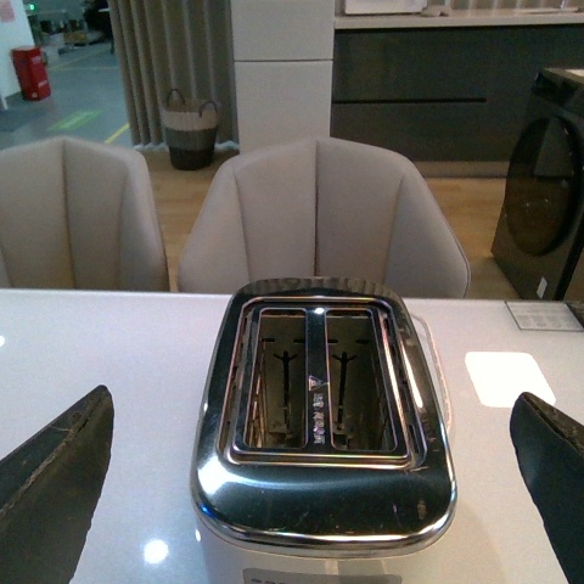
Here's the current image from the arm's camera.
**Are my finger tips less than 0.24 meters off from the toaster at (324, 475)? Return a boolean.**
True

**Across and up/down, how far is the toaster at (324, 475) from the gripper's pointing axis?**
Right 0.020 meters and down 0.143 meters

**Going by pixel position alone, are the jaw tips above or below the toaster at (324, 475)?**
Above

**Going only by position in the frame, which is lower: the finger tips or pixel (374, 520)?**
Pixel (374, 520)

